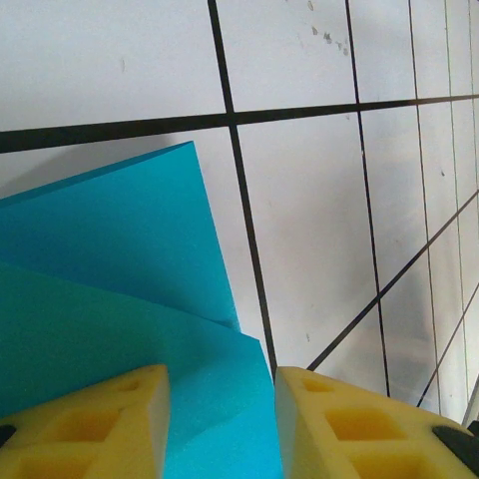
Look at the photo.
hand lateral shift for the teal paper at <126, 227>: left by 20 millimetres
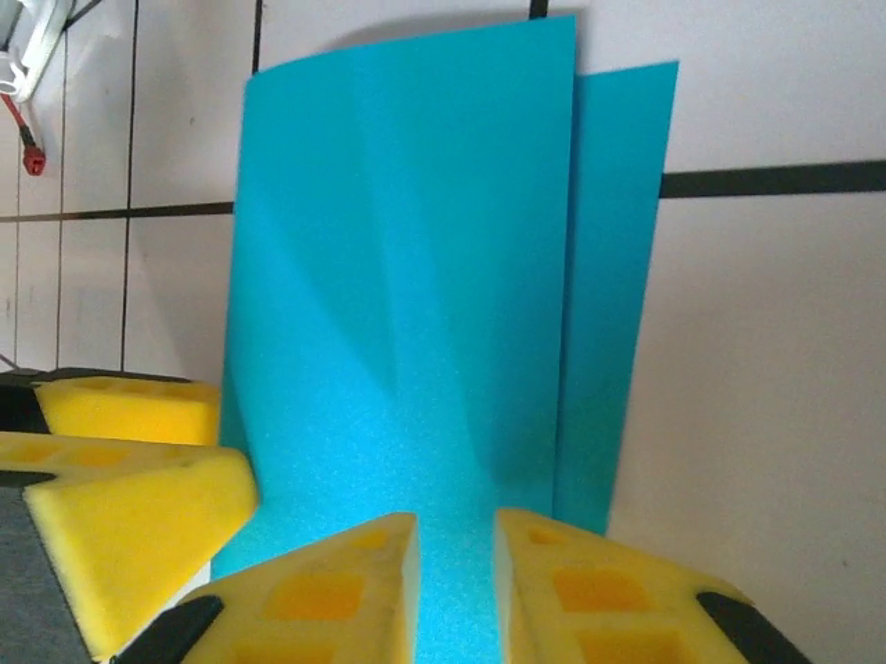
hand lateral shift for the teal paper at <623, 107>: right by 27 millimetres
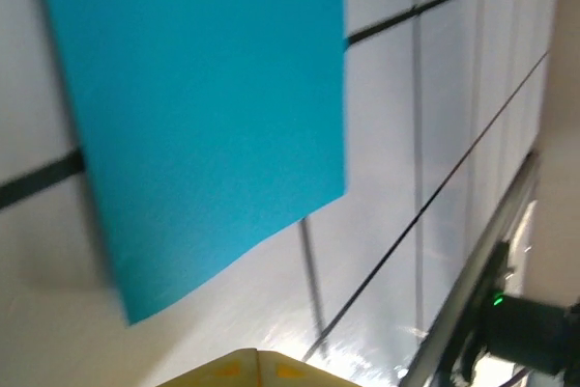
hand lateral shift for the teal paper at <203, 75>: left by 11 millimetres
